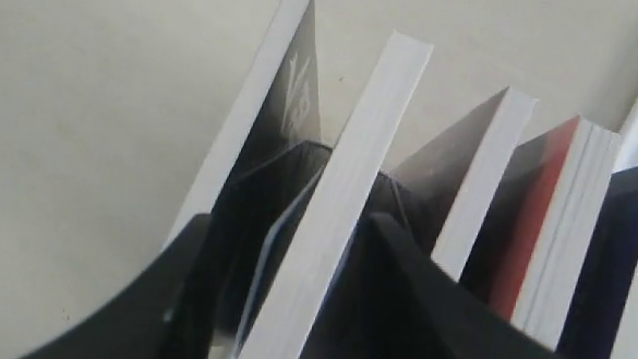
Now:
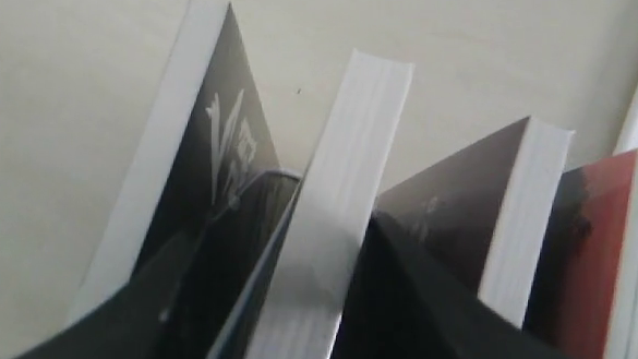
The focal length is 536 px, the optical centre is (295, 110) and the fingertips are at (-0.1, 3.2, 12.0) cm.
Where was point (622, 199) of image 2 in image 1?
[562, 155]
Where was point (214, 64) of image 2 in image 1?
[298, 33]
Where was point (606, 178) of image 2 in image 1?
[557, 139]
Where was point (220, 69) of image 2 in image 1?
[301, 37]
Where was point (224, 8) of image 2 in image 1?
out of view
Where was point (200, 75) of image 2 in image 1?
[289, 37]
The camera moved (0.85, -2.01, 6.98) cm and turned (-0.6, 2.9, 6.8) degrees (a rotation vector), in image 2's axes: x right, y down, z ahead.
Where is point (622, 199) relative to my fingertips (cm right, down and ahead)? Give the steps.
Same point in image 1: (562, 155)
Lens distortion: small
Corrected for the turn = (562, 155) rotated by (0.6, -2.9, -6.8) degrees = (532, 119)
Disparity in x = 532 - 622 = -90 px
Pixels from centre = 532 - 295 = 237 px
Depth = (focal length × move right - pixels from centre × move ahead) / disparity = (536 × 0.85 - 237 × 6.98) / (-90) = (455.6 - 1654.26) / (-90) = -1198.66 / (-90) = 13.3 cm
Right of the camera ≈ 8.0 cm
Down from the camera ≈ 2.2 cm
Offset = (right, down, depth) - fingertips = (8.0, 2.2, 13.3) - (-0.1, 3.2, 12.0) = (8.1, -1.0, 1.3) cm
Between the fingers? no
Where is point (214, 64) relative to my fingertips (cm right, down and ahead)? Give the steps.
Same point in image 1: (298, 33)
Lens distortion: small
Corrected for the turn = (298, 33) rotated by (0.6, -2.9, -6.8) degrees = (261, 29)
Disparity in x = 261 - 214 = 47 px
Pixels from centre = 261 - 295 = -34 px
Depth = (focal length × move right - pixels from centre × move ahead) / disparity = (536 × 0.85 - (-34) × 6.98) / 47 = (455.6 - (-237.32)) / 47 = 692.92 / 47 = 14.7 cm
Right of the camera = (x - centre x) × depth / focal length = (214 - 295) × 14.7 / 536 = -2.2 cm
Down from the camera = (y - centre y) × depth / focal length = (64 - 110) × 14.7 / 536 = -1.3 cm
Offset = (right, down, depth) - fingertips = (-2.2, -1.3, 14.7) - (-0.1, 3.2, 12.0) = (-2.1, -4.5, 2.7) cm
Between the fingers? no
